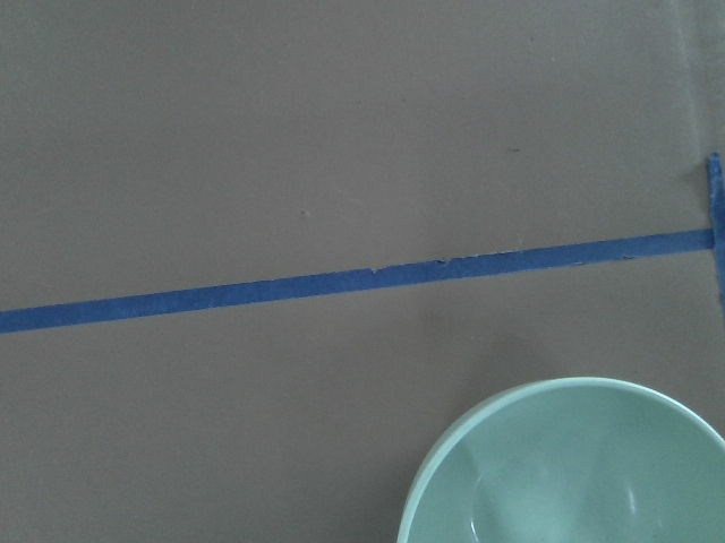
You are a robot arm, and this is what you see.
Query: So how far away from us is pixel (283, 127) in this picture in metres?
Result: 0.245 m
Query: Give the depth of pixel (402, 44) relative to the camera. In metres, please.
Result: 0.249 m
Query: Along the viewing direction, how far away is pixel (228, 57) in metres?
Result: 0.245 m
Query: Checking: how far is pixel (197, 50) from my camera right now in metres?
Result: 0.245 m
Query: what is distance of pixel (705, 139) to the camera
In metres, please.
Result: 0.254 m
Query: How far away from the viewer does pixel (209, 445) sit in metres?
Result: 0.237 m
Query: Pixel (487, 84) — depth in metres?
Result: 0.250 m
